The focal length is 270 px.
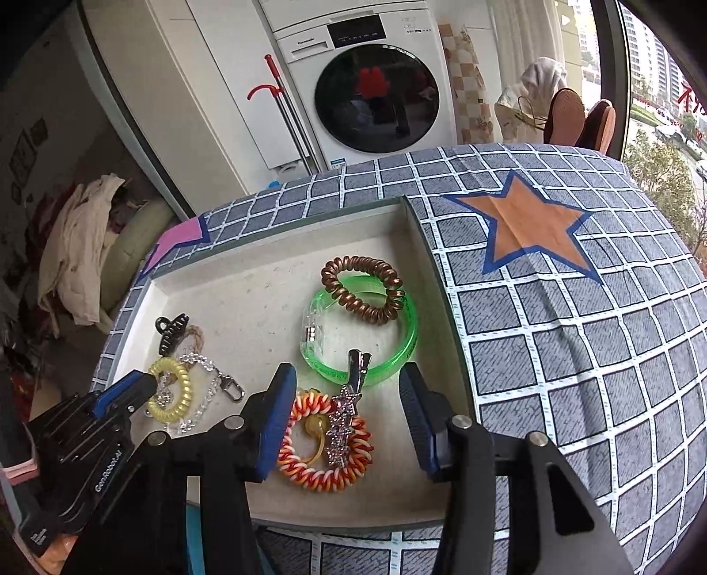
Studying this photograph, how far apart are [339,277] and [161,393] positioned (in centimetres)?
17.8

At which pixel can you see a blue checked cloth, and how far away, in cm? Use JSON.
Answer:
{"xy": [574, 336], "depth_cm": 12.5}

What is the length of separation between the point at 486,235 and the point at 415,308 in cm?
9.3

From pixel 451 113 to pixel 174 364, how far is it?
121.1cm

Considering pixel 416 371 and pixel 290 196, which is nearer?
pixel 416 371

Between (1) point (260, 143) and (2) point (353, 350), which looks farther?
(1) point (260, 143)

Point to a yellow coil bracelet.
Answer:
(174, 389)

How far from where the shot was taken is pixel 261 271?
24.0 cm

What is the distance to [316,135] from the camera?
38.11 inches

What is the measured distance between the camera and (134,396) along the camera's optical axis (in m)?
0.14

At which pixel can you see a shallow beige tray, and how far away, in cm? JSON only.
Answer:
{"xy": [247, 274], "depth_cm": 24.5}

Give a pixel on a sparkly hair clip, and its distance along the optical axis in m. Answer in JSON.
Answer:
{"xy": [347, 411], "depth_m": 0.128}

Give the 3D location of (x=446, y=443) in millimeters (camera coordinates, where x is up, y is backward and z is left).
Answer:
(-42, -69, -30)

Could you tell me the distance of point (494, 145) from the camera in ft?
0.88

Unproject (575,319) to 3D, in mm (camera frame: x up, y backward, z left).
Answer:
(-11, -131, -150)

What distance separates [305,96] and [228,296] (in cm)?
98.9

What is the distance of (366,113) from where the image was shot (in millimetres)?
885

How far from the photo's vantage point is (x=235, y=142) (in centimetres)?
83.7

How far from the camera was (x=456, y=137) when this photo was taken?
3.129ft

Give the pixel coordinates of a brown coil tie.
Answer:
(362, 283)

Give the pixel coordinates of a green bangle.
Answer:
(354, 336)

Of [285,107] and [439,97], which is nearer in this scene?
[285,107]

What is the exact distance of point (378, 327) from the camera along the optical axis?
0.17 meters
